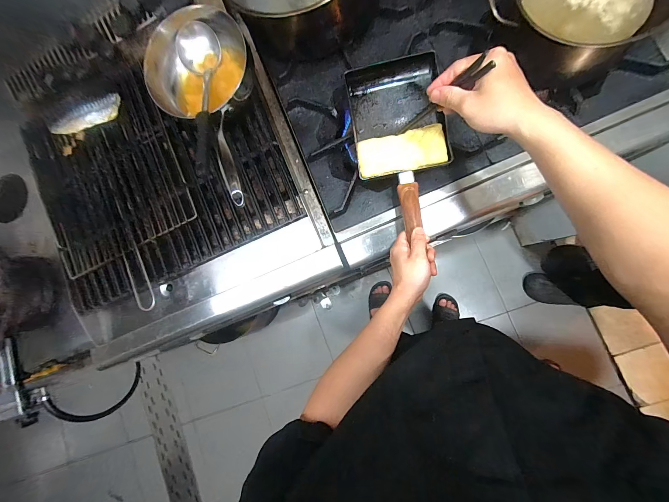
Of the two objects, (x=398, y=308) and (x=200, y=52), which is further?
(x=200, y=52)

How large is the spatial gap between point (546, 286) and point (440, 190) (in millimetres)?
906

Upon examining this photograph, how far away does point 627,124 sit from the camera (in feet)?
1.60

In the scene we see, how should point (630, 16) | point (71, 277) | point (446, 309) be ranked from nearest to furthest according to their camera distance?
1. point (630, 16)
2. point (71, 277)
3. point (446, 309)

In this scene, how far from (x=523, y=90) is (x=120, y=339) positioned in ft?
2.77

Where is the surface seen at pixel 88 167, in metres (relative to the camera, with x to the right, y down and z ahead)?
(-0.540, -0.185, 0.630)

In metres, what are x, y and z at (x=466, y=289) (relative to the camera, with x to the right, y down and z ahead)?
(0.591, 0.171, 1.271)

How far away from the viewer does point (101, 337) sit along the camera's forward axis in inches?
26.31

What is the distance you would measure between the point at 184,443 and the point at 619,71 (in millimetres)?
2040

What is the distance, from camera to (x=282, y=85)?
575mm

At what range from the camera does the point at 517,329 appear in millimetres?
1232

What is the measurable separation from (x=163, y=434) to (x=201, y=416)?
0.610 ft

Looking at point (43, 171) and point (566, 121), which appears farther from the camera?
point (43, 171)

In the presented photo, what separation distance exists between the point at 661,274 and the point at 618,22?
14.54 inches

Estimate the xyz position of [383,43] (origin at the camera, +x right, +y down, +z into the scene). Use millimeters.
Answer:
(97, -403, 554)

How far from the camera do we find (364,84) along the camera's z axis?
1.647 ft

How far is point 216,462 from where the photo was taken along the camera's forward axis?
145.5 cm

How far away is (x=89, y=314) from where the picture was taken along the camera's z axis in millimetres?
637

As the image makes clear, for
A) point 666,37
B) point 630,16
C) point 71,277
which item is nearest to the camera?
point 630,16

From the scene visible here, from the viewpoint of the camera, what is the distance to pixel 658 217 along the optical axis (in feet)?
0.79

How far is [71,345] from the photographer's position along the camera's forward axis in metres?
0.88

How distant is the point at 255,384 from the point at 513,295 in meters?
1.32
